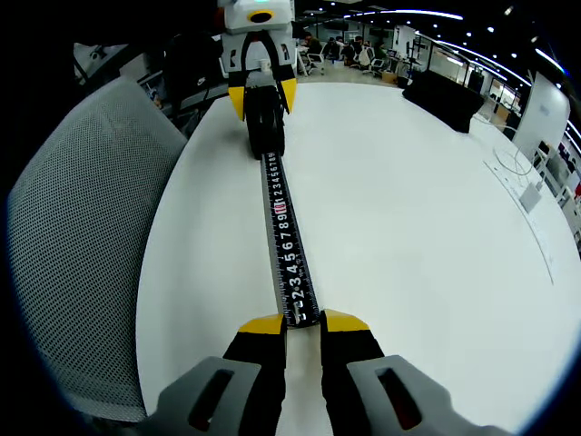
| gripper opening for the tape measure | 26 mm |
| distance camera to the tape measure | 134 mm |
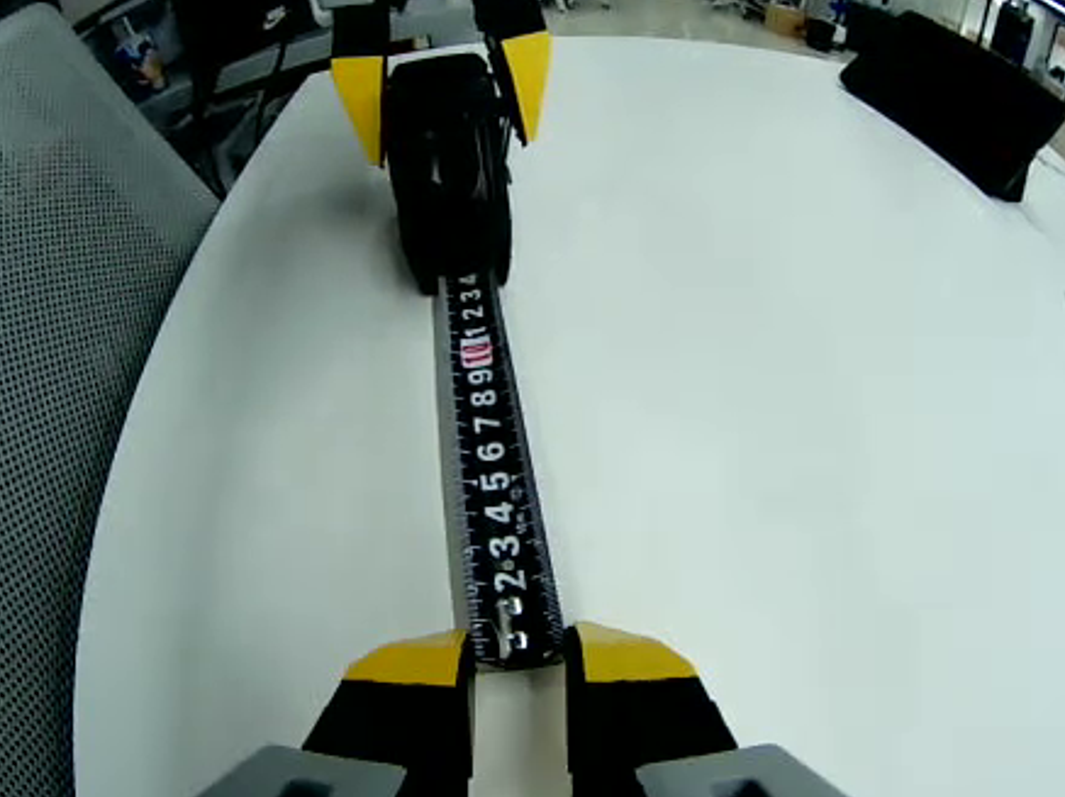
| distance camera to the tape measure | 139 mm |
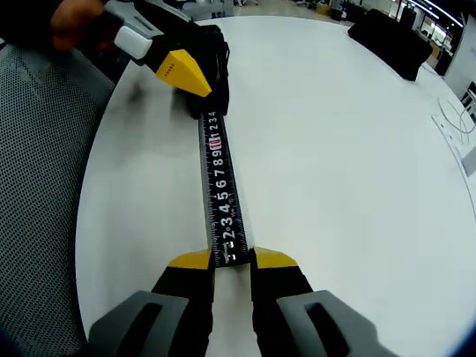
| distance camera to the tape measure | 125 mm |
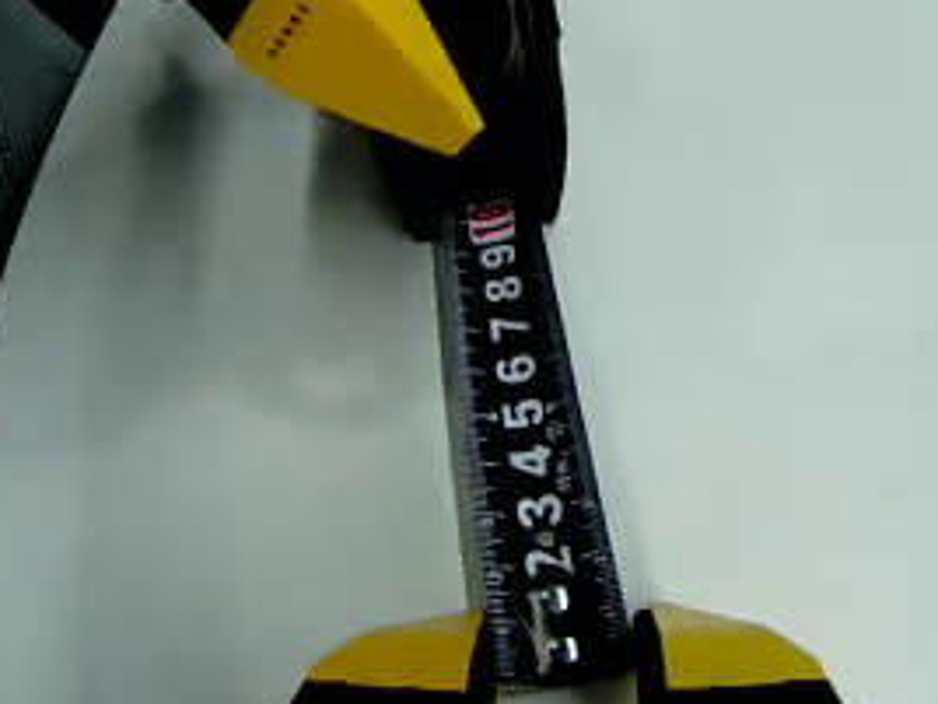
| distance camera to the tape measure | 130 mm |
